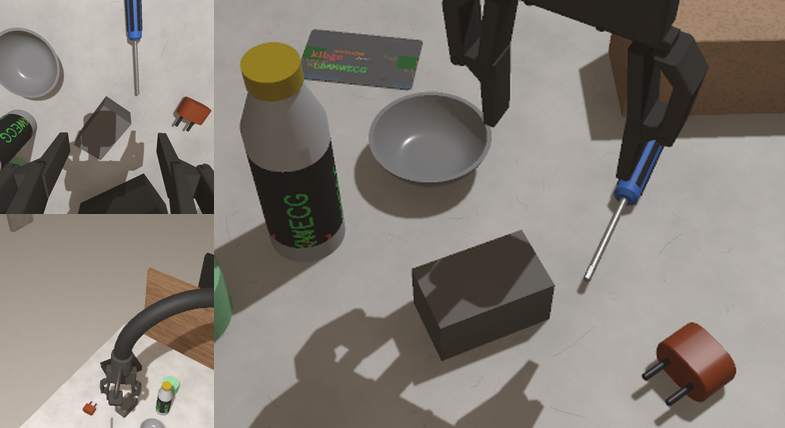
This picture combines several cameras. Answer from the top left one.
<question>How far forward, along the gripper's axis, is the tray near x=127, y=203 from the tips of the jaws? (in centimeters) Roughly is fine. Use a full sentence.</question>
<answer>The approach-axis offset between the TCP and the tray near x=127, y=203 is 11 cm.</answer>
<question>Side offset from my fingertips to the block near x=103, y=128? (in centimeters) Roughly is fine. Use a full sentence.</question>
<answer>Lining my fingers up with the block near x=103, y=128 takes a sideways move of 2 cm left.</answer>
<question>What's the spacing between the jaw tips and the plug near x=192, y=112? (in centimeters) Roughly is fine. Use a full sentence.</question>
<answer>Right now, the plug near x=192, y=112 is 14 cm from the gripper tips.</answer>
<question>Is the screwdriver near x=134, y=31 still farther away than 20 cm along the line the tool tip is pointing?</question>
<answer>No.</answer>
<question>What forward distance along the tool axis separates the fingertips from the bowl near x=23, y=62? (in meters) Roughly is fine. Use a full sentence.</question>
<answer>Along the gripper's pointing direction, the bowl near x=23, y=62 lies ahead of the fingertips by 0.12 m.</answer>
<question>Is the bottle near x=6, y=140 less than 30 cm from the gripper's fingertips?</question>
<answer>Yes.</answer>
